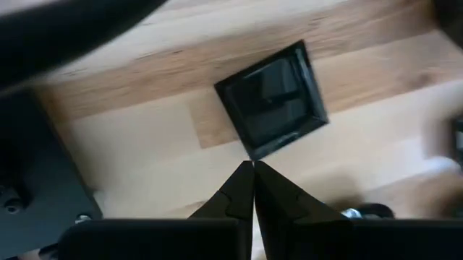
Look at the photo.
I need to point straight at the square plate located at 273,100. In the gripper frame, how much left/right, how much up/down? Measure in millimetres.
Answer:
18 millimetres to the right, 21 millimetres up
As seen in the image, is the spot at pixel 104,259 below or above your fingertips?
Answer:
Below
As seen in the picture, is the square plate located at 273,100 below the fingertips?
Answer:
No
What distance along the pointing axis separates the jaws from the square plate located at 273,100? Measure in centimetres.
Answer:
Approximately 6.4 centimetres
